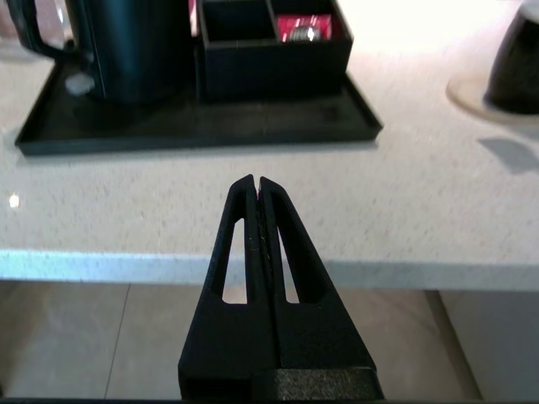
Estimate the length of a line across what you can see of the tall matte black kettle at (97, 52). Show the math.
Physical size ≈ 16.1 cm
Edges: (35, 52), (192, 52)
Apparent size = 192 - 35 = 157 px
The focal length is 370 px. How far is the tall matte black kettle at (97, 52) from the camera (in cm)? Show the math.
Distance = focal length * physical size / apparent size = 370 * 16.1 / 157 = 37.9 cm
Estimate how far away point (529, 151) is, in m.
0.366
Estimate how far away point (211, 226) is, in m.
0.298
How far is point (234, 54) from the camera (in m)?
0.401
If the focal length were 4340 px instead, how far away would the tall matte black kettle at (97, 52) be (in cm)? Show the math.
Distance = focal length * physical size / apparent size = 4340 * 16.1 / 157 = 445.1 cm
